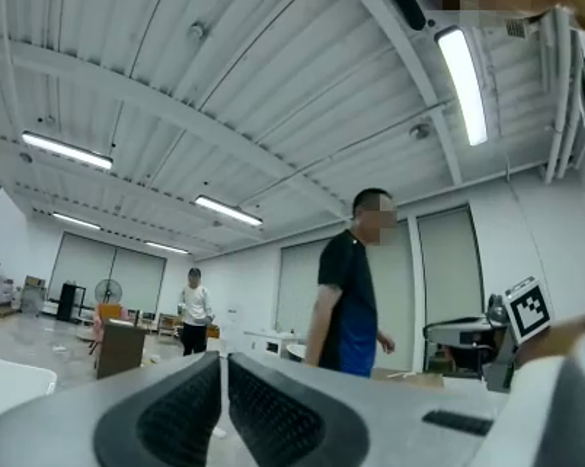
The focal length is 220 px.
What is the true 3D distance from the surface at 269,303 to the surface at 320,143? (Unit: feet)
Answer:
around 10.6 ft
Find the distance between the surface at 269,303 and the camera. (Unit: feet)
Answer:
around 14.5 ft
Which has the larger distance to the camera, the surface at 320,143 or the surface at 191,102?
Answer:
the surface at 320,143
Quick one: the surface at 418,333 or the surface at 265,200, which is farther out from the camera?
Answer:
the surface at 265,200
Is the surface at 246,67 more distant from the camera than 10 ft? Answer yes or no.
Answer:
no
